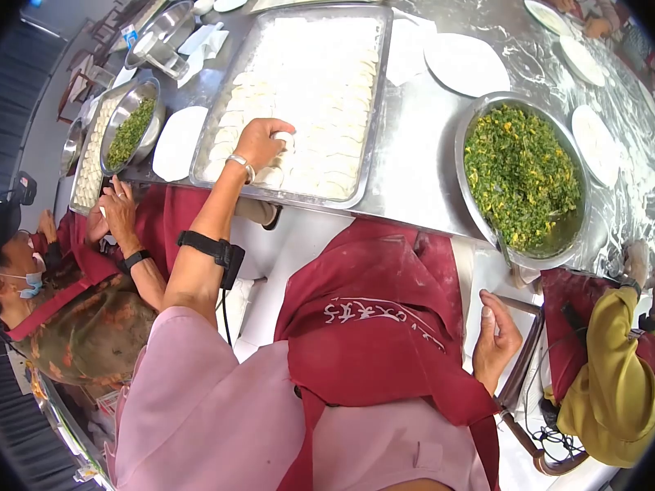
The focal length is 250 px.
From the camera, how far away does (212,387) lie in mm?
153

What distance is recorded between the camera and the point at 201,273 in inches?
10.86

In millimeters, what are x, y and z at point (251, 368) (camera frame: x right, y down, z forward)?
(-65, 106, 193)

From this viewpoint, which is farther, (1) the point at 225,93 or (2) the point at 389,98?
(1) the point at 225,93

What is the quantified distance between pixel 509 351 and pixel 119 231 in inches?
28.56

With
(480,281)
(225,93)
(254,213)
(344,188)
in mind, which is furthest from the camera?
(480,281)

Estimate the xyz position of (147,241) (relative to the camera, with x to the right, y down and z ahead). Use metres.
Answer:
(-0.470, -0.011, 0.538)

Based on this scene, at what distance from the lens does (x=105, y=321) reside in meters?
0.316

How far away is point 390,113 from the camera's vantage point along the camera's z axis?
40.1 cm

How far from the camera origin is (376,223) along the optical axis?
505mm

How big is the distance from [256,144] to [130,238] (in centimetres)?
36.5

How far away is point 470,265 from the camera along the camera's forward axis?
46.2cm

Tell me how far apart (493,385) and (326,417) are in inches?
10.60

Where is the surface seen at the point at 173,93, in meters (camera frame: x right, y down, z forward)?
(-0.421, -0.418, 0.505)

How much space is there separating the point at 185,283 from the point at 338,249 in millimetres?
279

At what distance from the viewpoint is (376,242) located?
0.458 m

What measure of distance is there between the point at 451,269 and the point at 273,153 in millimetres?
386

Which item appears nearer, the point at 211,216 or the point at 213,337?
the point at 213,337

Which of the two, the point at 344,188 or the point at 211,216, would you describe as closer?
the point at 211,216

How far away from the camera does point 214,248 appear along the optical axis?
0.968 feet

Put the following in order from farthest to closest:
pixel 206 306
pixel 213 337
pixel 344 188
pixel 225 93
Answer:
pixel 225 93, pixel 344 188, pixel 206 306, pixel 213 337

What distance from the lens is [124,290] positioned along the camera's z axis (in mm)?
393

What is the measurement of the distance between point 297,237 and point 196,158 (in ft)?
2.075
